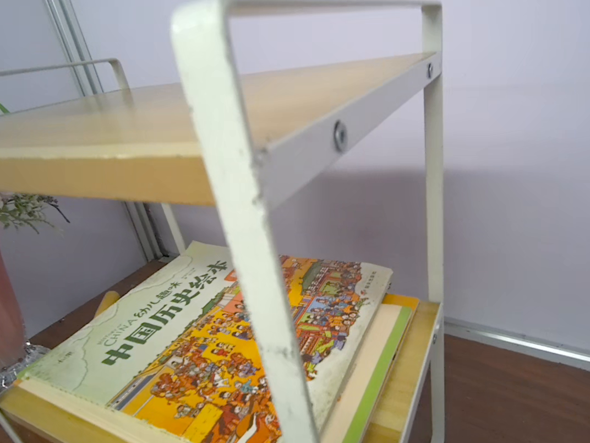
For the spot at pixel x=553, y=442 and the spot at pixel x=39, y=287, which is farther from the camera?
spot at pixel x=39, y=287
How long would a straight line from the spot at pixel x=553, y=442 to the spot at pixel x=97, y=435 be, in metres? Number only.
0.41
is the spot at pixel x=36, y=16 more distant from the lens than the spot at pixel x=337, y=436
yes
Range to the spot at pixel x=98, y=183, in metres? Number only.
0.11
Tell me the distance from the viewpoint to the spot at pixel x=512, y=49. Answer in metres. Number only.
0.37
The spot at pixel x=97, y=435: more than 0.55m from the lens or not?
no
